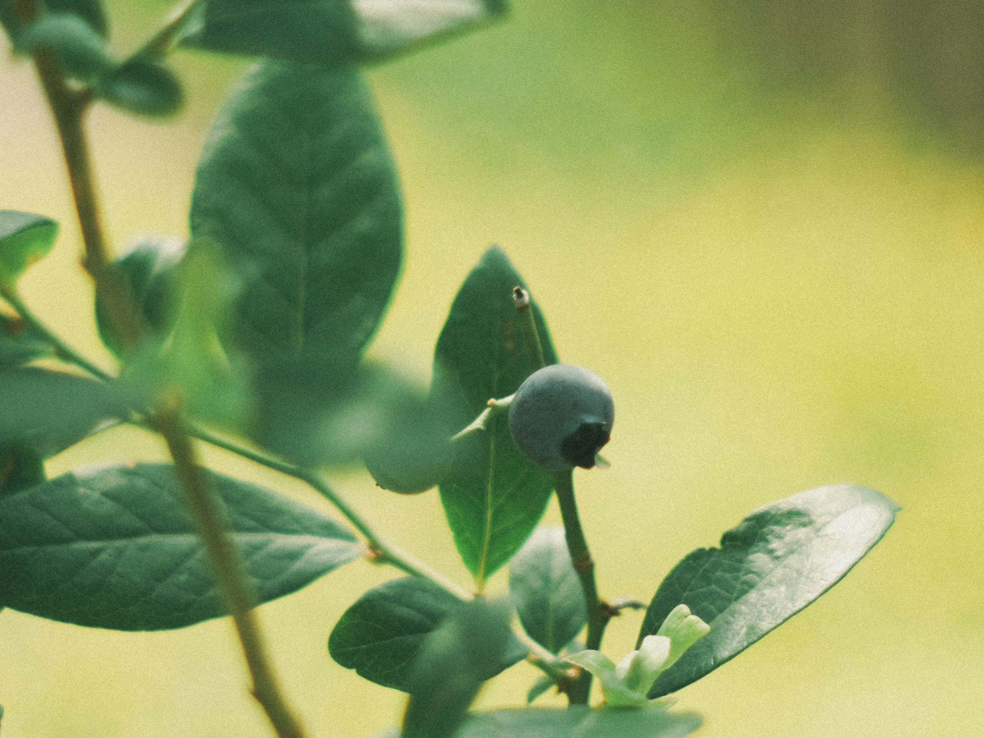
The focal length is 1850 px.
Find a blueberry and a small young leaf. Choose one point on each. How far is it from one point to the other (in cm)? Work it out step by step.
Blueberry: pixel (561, 417), depth ≈ 21.4 cm
Small young leaf: pixel (138, 549), depth ≈ 22.7 cm
Offset across the image ≈ 5.3 cm
Depth offset = 22.7 - 21.4 = 1.3 cm
Distance = sqrt(offset across the image^2 + depth offset^2) = sqrt(5.3^2 + 1.3^2) = 5.5 cm
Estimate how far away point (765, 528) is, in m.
0.224
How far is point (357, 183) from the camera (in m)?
0.230
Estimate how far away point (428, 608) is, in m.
0.230
